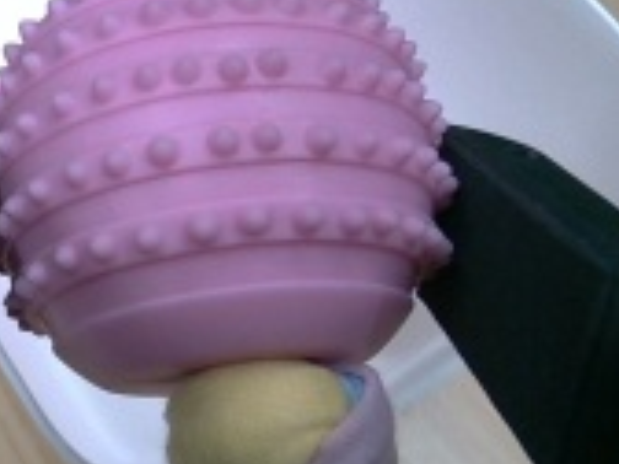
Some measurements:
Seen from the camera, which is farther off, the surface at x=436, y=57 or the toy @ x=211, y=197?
the surface at x=436, y=57
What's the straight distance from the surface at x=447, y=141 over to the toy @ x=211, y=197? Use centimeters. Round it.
approx. 3 cm
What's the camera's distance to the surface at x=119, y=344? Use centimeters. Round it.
approx. 8 cm
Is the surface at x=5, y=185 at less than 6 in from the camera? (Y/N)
Y
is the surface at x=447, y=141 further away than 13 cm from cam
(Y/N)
N
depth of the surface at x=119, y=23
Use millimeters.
approx. 79 mm
